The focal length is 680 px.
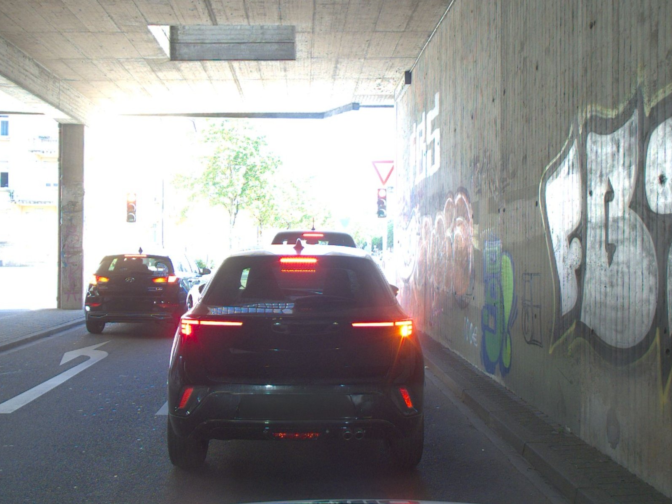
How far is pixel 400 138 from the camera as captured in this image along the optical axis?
15384 mm

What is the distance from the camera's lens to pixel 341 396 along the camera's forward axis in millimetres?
4081

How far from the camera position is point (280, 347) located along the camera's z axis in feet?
14.0

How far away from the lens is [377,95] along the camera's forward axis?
15.7 meters

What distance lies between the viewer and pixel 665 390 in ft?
13.7

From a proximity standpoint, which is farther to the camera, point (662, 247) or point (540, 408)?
point (540, 408)

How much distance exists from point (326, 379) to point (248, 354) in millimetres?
527

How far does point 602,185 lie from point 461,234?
175 inches

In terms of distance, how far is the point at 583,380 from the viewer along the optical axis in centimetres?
541

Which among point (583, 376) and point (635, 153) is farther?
point (583, 376)

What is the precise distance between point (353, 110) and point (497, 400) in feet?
36.1

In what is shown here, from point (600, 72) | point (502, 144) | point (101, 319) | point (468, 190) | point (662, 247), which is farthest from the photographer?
point (101, 319)

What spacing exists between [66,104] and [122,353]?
21.5ft

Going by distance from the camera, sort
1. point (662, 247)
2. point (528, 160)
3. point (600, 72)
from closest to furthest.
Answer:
1. point (662, 247)
2. point (600, 72)
3. point (528, 160)

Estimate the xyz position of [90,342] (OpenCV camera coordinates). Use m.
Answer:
(-3.92, 1.38, 10.79)

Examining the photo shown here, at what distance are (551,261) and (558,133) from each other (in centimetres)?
108

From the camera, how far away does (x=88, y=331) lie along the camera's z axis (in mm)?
12260

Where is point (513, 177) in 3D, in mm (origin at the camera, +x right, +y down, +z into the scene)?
(1873, -745, 7179)

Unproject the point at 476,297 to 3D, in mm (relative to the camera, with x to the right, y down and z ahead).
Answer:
(1785, 546, 8656)

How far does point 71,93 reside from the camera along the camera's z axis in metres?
14.3

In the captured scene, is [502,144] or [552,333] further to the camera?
[502,144]

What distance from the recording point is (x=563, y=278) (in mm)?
5826

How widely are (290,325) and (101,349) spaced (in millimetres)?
6637
